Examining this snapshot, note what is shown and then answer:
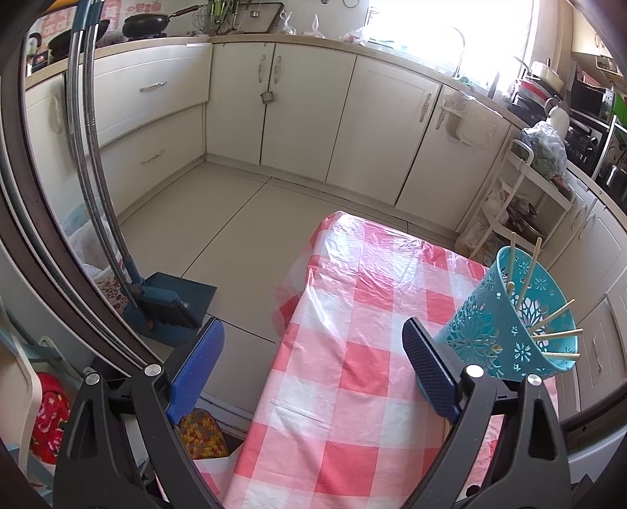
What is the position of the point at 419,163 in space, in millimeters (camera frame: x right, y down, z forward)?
(485, -412, 960)

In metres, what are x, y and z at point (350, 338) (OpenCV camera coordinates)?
(0.042, 0.093, 0.254)

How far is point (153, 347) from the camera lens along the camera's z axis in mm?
549

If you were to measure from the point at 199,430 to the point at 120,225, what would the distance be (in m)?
0.924

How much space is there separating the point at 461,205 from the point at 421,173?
0.265 m

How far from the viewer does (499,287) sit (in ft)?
0.446

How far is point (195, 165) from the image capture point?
1.219m

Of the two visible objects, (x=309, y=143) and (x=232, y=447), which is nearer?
(x=232, y=447)

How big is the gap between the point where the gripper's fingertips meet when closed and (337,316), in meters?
0.147

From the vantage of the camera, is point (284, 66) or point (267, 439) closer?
point (267, 439)

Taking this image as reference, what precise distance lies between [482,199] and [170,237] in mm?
1373

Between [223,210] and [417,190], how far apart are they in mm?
914

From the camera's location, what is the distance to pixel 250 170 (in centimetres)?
125.7

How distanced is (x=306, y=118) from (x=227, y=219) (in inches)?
22.74

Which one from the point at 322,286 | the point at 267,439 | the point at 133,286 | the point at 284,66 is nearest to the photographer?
the point at 267,439

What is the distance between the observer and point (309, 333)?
24.8 centimetres

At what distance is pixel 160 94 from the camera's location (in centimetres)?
67.8

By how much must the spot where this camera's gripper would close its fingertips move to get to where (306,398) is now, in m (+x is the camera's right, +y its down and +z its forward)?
(-0.005, 0.101, 0.069)

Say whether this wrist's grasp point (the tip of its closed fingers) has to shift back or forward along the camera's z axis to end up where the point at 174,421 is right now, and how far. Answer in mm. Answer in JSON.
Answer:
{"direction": "back", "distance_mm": 77}

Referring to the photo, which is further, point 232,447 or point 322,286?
point 232,447

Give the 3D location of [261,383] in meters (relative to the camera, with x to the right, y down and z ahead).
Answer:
(-0.137, 0.349, 0.579)

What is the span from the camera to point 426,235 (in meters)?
1.154

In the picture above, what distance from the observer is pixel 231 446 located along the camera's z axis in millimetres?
432

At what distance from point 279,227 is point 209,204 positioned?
1.199 ft

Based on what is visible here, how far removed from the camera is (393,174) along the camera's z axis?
3.405ft

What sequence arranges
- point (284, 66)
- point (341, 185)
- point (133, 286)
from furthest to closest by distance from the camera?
1. point (341, 185)
2. point (284, 66)
3. point (133, 286)

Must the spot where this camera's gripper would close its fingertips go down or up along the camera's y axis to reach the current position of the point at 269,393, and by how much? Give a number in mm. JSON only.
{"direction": "down", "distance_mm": 94}
